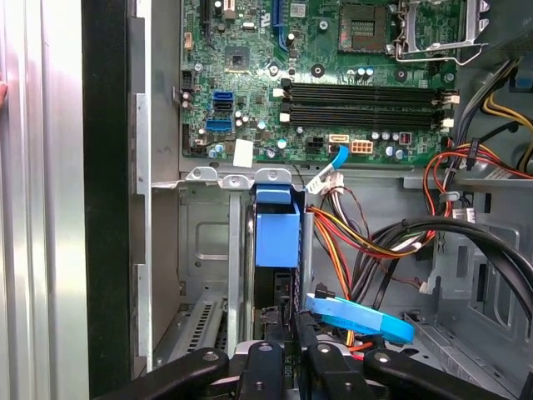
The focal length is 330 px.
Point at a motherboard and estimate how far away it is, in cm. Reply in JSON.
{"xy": [298, 78], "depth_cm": 29.6}
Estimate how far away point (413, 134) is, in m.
0.30
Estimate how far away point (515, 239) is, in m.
0.22
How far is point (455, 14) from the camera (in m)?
0.29
